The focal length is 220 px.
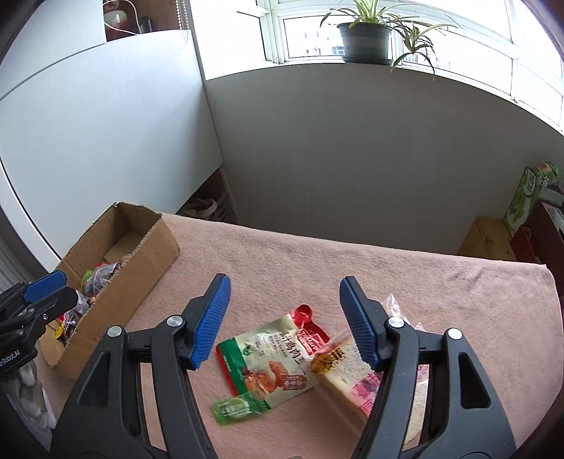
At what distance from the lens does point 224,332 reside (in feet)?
0.612

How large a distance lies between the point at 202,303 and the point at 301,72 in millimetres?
588

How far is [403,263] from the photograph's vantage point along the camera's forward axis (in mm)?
214

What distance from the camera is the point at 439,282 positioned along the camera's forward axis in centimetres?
18.6

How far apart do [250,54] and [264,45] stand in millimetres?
192

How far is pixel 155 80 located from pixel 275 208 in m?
0.610

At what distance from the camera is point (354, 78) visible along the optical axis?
444 millimetres

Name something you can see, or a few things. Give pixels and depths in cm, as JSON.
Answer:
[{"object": "green sachet", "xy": [240, 406], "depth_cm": 12.9}]

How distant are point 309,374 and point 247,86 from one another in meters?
0.666

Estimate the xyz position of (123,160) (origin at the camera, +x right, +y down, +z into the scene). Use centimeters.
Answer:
(-36.0, -13.9, 37.8)

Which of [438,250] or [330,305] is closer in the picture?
[330,305]

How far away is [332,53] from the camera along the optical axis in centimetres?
96.3

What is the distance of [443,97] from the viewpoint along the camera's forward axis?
1.236ft

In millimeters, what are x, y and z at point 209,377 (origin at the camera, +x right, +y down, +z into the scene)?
(-67, 141, 152)

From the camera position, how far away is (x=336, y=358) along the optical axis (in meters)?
0.124

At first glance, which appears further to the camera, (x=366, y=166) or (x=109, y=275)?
(x=366, y=166)

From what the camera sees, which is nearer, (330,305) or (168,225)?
(330,305)

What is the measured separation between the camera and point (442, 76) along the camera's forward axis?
0.342 metres
